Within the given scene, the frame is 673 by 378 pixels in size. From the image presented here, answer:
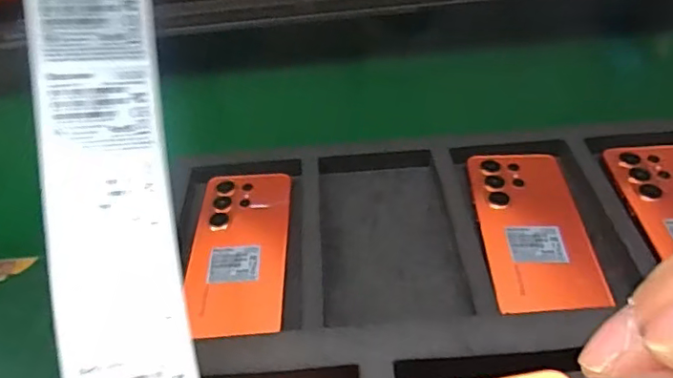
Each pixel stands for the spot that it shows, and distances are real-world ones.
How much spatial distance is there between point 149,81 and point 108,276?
0.08 metres

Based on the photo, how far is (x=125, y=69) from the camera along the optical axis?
8.61 inches

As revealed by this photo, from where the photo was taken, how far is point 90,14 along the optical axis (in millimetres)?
211

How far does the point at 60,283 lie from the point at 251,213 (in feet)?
0.93

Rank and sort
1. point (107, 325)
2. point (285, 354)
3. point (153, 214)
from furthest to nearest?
point (285, 354) > point (153, 214) > point (107, 325)

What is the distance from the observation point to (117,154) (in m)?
0.22

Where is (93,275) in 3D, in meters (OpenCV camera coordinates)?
(-0.089, 0.031, 0.200)

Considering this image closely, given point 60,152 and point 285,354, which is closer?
point 60,152

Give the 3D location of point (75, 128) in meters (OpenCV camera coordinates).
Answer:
(-0.102, -0.024, 0.211)

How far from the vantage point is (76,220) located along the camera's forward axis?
0.20 m

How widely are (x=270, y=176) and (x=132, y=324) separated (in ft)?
1.01

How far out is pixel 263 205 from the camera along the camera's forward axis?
481mm

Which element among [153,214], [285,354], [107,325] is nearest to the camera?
[107,325]

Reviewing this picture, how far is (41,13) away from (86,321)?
117mm

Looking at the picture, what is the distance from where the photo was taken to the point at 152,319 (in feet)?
0.68

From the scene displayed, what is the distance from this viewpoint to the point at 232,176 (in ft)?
1.65

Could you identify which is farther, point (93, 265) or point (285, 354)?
point (285, 354)

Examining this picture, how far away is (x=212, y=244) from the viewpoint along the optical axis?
450 mm

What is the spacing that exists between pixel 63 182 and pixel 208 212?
0.27 meters

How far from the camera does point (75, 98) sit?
0.692 feet

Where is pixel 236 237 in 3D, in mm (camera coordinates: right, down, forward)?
(-83, 39, 457)

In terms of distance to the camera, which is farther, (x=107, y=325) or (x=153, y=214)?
(x=153, y=214)
